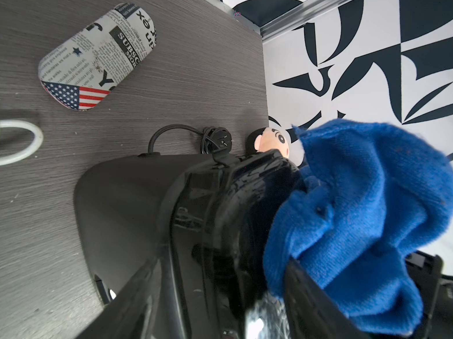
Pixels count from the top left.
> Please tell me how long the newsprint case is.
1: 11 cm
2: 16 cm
2
